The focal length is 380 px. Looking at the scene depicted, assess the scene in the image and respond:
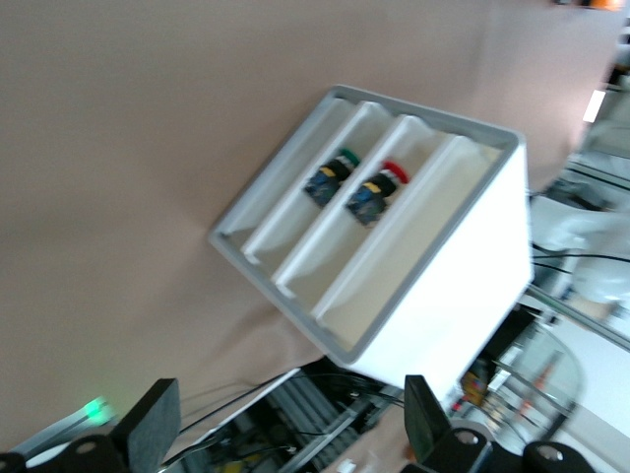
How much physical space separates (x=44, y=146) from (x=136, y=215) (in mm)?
118

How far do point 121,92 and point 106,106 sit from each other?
0.021 metres

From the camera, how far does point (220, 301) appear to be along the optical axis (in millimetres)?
610

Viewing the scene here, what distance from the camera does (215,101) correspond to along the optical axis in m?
0.451

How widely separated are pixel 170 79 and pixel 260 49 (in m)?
0.116

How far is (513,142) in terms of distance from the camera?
371 mm

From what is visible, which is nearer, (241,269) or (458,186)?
(458,186)

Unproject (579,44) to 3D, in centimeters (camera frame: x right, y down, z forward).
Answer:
(69.1, -51.8, 100.2)

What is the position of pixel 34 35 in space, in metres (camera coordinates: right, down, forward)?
(-0.242, -0.175, 0.325)

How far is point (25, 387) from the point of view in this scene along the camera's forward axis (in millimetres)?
467

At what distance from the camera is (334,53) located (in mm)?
525

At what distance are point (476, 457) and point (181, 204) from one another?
45.8cm

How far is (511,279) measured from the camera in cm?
55.0

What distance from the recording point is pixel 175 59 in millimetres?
402

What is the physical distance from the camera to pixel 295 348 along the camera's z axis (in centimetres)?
81.6

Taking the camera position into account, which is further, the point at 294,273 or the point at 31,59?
the point at 294,273

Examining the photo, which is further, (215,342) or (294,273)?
(215,342)

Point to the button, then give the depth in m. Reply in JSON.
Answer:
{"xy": [375, 191], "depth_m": 0.441}
